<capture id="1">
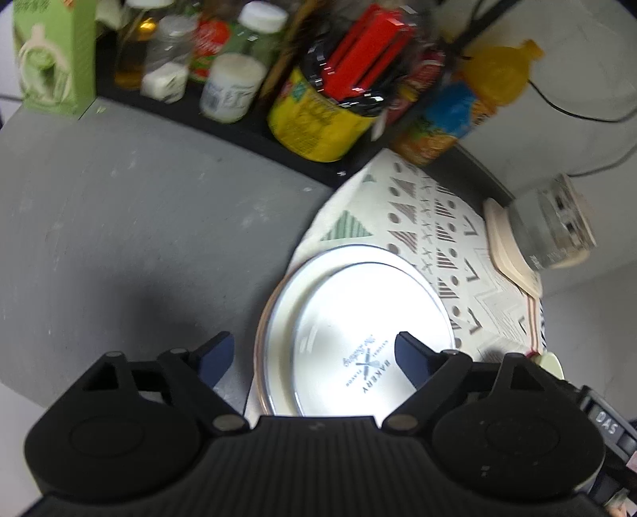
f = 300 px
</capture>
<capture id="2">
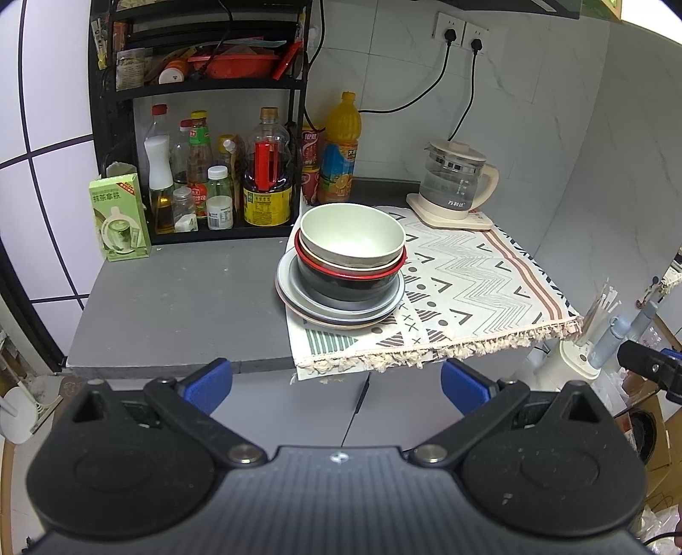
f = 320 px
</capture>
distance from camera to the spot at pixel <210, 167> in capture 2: 22.1 in
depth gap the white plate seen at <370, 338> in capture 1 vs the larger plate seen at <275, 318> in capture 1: 2.3 in
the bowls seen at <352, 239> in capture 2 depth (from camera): 19.8 in
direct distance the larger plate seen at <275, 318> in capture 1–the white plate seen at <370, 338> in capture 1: 4.0 in
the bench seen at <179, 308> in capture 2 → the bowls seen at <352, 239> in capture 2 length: 11.7 in
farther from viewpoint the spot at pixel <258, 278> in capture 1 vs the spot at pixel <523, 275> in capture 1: the spot at pixel <523, 275> in capture 1
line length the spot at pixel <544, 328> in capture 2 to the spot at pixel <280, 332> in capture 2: 20.4 in
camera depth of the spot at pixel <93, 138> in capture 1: 8.3 in
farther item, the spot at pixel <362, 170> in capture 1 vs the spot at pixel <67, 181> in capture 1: the spot at pixel <362, 170> in capture 1
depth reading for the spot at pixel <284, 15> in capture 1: 7.4 in
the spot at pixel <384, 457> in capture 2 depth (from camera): 2.3 in
